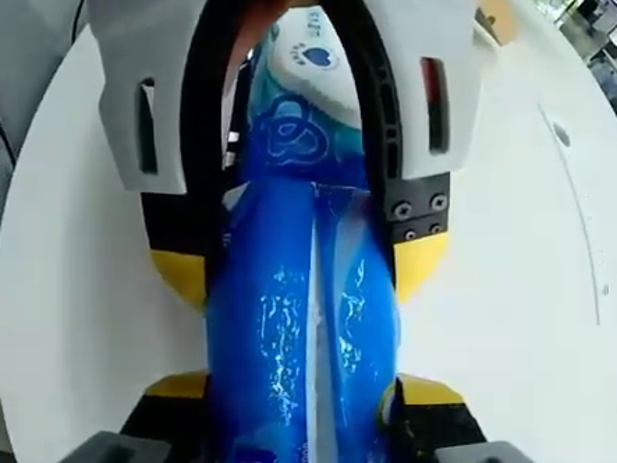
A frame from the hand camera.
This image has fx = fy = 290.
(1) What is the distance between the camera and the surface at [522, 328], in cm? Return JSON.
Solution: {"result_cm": 17.5}
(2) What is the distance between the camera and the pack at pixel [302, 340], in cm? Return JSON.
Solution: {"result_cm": 8.2}
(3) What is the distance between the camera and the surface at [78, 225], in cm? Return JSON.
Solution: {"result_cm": 14.4}
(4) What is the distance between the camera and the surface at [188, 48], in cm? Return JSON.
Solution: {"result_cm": 5.4}
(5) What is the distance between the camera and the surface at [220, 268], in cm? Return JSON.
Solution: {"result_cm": 9.6}
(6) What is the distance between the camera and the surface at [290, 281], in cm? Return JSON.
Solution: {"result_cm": 8.9}
